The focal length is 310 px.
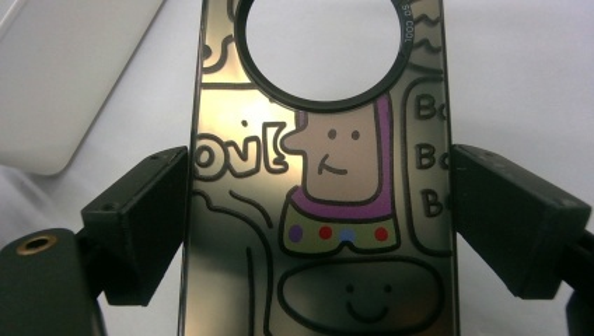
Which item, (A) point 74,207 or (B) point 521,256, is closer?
(B) point 521,256

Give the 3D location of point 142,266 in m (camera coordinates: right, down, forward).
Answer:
(-0.033, 0.021, 0.064)

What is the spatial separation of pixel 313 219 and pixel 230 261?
0.024m

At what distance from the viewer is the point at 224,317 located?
7.7cm

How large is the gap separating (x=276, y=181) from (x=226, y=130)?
0.064 feet

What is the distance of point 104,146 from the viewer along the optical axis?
284mm

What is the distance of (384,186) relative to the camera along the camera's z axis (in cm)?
8.1

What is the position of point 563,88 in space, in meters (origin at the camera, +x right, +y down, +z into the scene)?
(0.130, -0.038, 0.147)

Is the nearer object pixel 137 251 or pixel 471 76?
pixel 137 251

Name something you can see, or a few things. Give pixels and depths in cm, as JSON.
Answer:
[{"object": "case", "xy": [336, 210], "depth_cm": 8.0}]

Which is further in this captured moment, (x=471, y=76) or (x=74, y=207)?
(x=74, y=207)

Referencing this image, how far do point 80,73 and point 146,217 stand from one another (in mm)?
282

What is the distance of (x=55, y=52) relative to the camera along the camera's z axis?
0.253m

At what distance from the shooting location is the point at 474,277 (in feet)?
0.448

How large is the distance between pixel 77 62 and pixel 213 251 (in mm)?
281

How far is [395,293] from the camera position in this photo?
0.076 meters

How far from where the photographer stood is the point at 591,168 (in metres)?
0.133

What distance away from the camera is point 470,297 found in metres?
0.135
